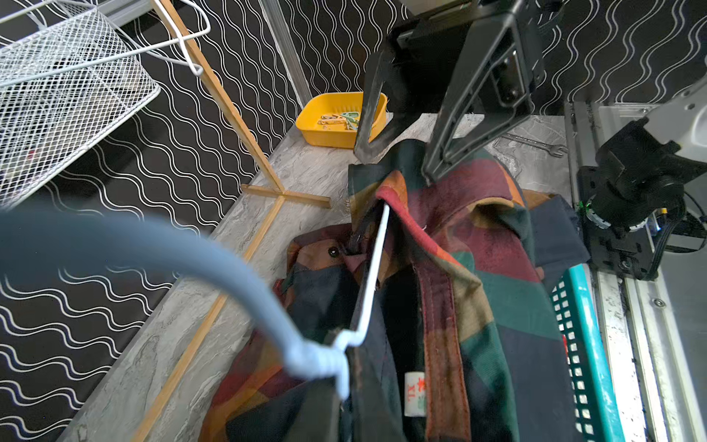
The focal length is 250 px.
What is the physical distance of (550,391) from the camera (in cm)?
14.3

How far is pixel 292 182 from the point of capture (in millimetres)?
642

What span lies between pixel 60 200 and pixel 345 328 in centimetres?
50.1

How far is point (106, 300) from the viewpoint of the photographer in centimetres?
45.9

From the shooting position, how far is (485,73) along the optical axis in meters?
0.131

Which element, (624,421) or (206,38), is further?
(206,38)

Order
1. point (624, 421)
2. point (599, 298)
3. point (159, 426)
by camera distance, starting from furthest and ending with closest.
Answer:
point (159, 426), point (599, 298), point (624, 421)

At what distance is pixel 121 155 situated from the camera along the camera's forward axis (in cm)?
45.5

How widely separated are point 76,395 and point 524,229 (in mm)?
738

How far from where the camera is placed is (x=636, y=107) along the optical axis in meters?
0.509

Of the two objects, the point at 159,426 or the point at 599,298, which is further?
the point at 159,426

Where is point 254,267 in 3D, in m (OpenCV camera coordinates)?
(-0.196, 0.113, 0.515)

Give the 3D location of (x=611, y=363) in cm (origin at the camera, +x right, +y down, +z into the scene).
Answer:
(32.3, 17.8, 30.4)

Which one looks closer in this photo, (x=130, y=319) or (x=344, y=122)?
(x=130, y=319)

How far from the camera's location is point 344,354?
0.080 metres

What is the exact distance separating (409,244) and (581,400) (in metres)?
0.242

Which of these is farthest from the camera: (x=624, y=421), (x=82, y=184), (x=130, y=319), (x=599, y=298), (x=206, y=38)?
(x=206, y=38)

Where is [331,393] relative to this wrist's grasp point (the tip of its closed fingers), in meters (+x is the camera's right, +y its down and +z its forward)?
(-0.005, -0.005, -0.030)

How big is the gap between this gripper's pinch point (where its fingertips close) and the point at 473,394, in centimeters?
8.8

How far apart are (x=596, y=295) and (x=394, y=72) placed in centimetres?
41.6

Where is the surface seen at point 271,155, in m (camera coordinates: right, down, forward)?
(-0.228, -0.149, 0.735)

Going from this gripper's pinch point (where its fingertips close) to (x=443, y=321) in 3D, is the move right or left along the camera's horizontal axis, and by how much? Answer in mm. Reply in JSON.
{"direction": "right", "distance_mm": 60}

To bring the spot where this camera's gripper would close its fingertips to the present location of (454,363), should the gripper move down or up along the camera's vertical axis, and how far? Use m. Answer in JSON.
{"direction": "down", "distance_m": 0.034}

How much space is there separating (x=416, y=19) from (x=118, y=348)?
70.4 cm

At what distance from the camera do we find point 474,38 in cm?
13.3

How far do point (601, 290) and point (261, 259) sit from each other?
0.570m

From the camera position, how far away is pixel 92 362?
456 millimetres
